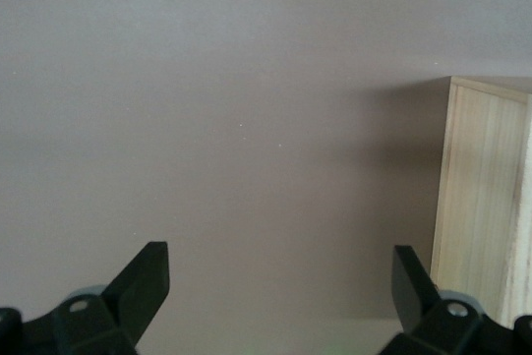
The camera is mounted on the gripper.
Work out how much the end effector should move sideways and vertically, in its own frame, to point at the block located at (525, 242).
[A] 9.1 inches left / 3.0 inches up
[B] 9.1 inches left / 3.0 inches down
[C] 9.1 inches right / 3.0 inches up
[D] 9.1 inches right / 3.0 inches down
[D] 9.1 inches right / 3.0 inches down
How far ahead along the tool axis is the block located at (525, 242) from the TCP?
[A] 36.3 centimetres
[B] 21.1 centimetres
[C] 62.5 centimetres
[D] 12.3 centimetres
[B] 21.1 centimetres
